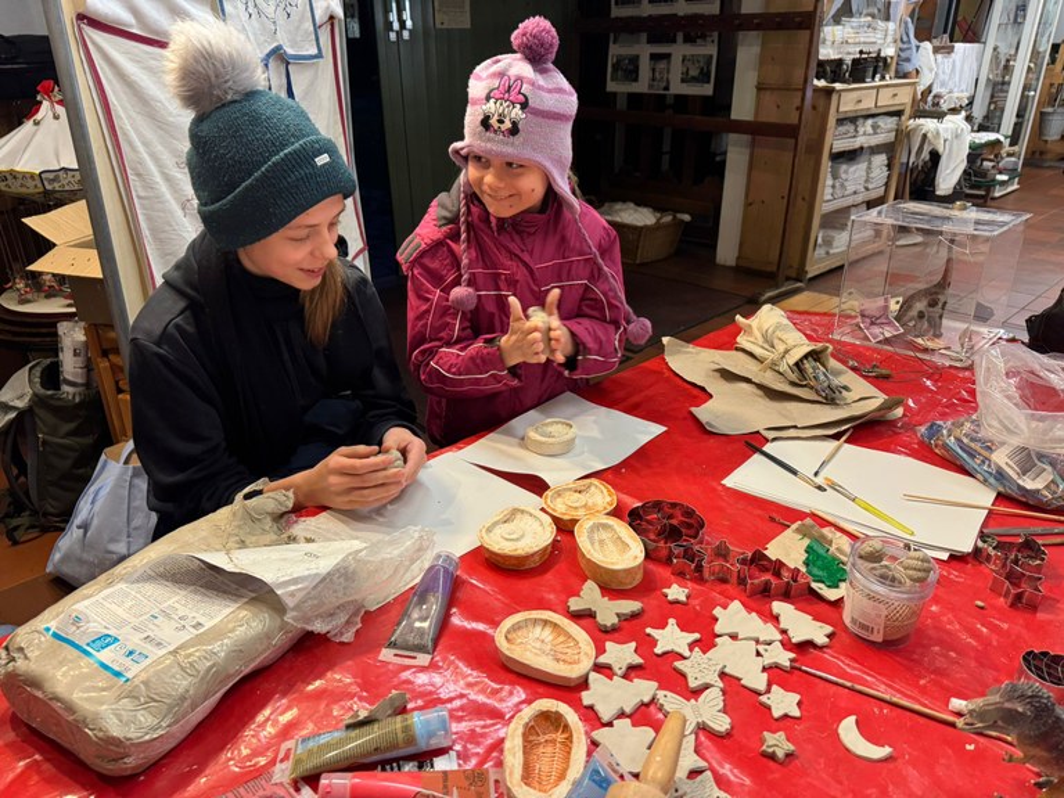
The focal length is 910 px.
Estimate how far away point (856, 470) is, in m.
1.236
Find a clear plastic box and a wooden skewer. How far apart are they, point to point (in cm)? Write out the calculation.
Clear plastic box: at (931, 279), depth ≈ 178.1 cm
Wooden skewer: at (894, 701), depth ≈ 85.2 cm
Difference across the image ≈ 67.8 cm
Depth difference = 178.1 - 85.2 = 92.9 cm
Straight-line distance = sqrt(difference across the image^2 + depth difference^2) = sqrt(67.8^2 + 92.9^2) = 115.0 cm
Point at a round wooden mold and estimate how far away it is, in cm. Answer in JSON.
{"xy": [545, 647], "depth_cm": 90.4}
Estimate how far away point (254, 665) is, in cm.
85.4
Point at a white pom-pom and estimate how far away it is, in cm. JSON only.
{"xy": [211, 65], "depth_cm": 99.8}
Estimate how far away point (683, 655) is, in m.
0.902
